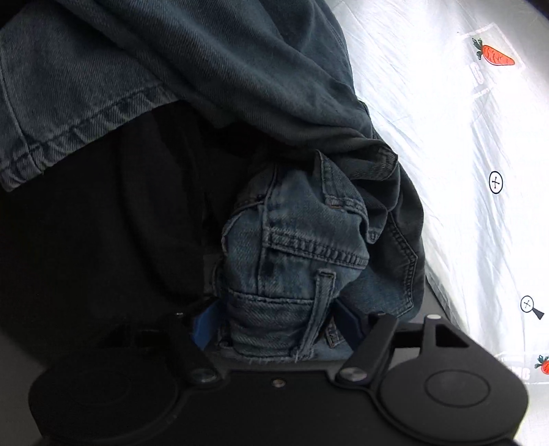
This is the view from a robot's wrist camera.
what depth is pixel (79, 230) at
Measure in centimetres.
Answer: About 11.7cm
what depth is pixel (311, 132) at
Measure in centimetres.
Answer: About 17.0cm
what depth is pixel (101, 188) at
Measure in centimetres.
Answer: About 12.0cm
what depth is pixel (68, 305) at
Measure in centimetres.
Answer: About 11.7cm
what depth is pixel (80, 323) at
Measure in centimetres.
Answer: About 11.9cm
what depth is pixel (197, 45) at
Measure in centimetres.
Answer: About 10.4cm
